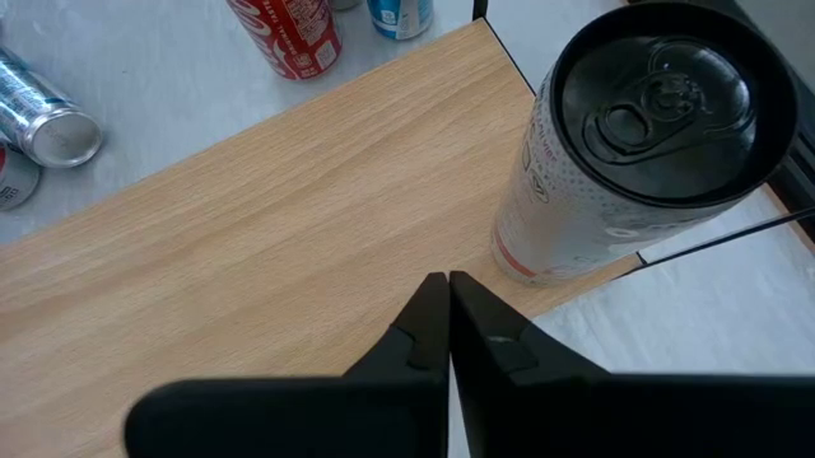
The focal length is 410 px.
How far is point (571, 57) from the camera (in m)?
0.109
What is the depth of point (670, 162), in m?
0.102
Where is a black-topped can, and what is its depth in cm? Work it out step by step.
Pixel: (660, 131)
Opposite edges: (582, 31), (673, 234)
Apparent size = √((673 - 582)² + (234 - 31)²) = 222 px
Real size ≈ 5.9 cm
Distance from the camera = focal length × real size / apparent size = 410 × 5.9 / 222 = 10.9 cm
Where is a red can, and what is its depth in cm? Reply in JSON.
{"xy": [289, 27], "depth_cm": 27.8}
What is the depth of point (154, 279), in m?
0.267
